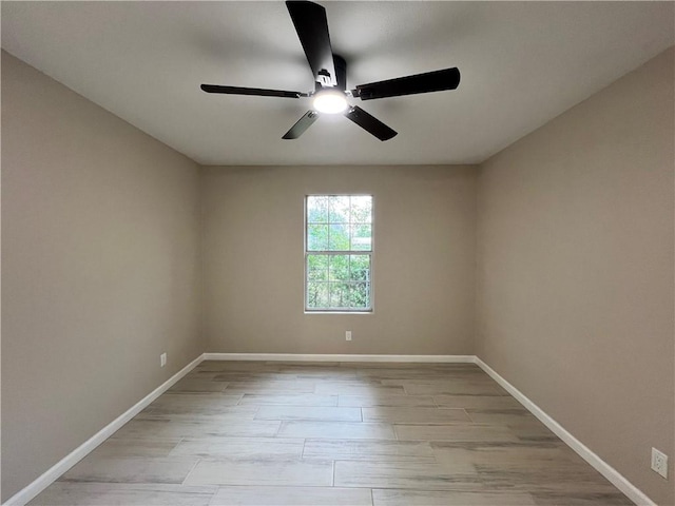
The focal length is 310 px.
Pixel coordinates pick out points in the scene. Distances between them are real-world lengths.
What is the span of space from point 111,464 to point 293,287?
229 cm

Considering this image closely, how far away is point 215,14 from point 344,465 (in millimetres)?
2552

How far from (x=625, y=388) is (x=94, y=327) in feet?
11.2

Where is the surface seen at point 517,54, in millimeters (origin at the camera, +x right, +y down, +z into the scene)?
(929, -1027, 1621)

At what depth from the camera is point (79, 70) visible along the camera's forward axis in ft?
5.84

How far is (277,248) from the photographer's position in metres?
3.89

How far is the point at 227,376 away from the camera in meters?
3.39

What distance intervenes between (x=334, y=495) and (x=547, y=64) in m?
2.67

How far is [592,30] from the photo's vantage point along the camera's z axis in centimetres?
144

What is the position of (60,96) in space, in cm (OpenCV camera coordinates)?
(-170, -96, 193)

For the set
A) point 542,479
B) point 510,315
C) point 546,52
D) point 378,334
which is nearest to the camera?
point 546,52

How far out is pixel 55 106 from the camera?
190 cm

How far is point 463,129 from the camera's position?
266 centimetres

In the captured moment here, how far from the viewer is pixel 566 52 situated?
1.60 m

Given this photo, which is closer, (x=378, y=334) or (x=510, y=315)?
(x=510, y=315)

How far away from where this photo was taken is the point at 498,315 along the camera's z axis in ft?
10.9

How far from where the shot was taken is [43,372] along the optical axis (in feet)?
5.99

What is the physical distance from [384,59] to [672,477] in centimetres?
257

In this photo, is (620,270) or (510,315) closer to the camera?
(620,270)

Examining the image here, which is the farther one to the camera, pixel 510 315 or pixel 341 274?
pixel 341 274

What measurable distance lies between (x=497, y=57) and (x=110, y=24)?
1882 millimetres

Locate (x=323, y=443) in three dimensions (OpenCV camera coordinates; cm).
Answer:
(-10, 136, 224)

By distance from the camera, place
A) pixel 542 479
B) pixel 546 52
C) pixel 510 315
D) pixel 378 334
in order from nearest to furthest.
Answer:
pixel 546 52 < pixel 542 479 < pixel 510 315 < pixel 378 334
